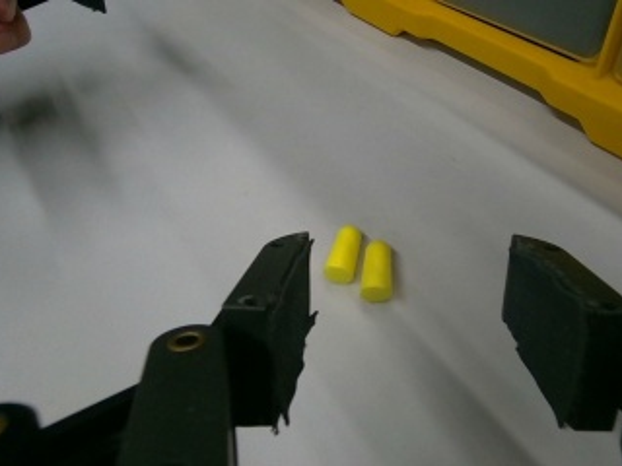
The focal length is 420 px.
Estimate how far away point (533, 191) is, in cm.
18.5
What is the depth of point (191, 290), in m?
0.187
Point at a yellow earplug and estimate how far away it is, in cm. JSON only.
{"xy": [341, 266], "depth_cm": 16.8}
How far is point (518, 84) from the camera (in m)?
0.223
